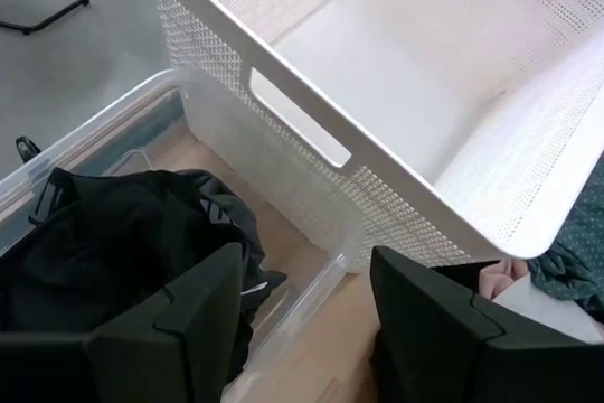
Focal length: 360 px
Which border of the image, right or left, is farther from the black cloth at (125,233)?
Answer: right
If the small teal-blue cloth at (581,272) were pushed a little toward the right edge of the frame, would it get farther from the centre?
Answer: yes
